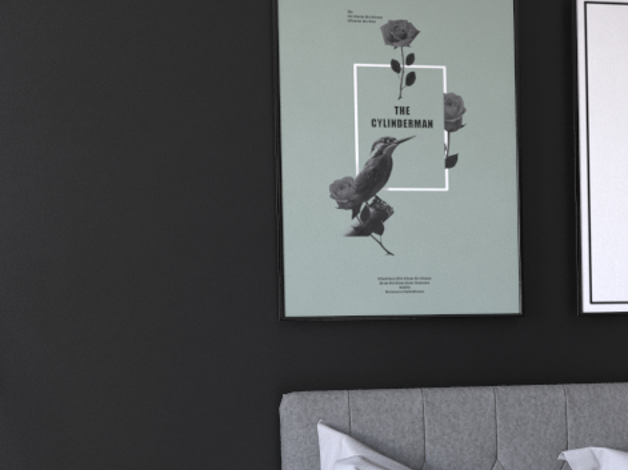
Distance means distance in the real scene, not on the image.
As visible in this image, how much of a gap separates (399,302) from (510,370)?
44 cm

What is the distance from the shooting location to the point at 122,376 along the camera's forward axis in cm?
370

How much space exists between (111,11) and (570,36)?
1.47 meters

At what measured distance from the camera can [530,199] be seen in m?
3.87

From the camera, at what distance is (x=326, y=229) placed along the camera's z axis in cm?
375

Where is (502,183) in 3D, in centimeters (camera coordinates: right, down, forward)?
(61, -17, 382)

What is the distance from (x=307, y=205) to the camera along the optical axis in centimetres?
375

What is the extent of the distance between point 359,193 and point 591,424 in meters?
1.04

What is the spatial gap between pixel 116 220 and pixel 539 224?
1347 millimetres

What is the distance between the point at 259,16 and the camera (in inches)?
152

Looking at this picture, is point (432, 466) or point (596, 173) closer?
point (432, 466)

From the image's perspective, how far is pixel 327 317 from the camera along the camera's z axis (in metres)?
3.72

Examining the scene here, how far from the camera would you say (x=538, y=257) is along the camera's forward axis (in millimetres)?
3858

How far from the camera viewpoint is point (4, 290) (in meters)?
3.69

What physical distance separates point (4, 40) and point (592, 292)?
1984mm

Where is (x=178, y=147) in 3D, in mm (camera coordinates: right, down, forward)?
(-416, -267, 3784)

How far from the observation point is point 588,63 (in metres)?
3.88

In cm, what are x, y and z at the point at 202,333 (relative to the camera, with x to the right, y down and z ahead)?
(-35, 31, 373)

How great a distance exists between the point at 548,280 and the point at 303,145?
909 mm
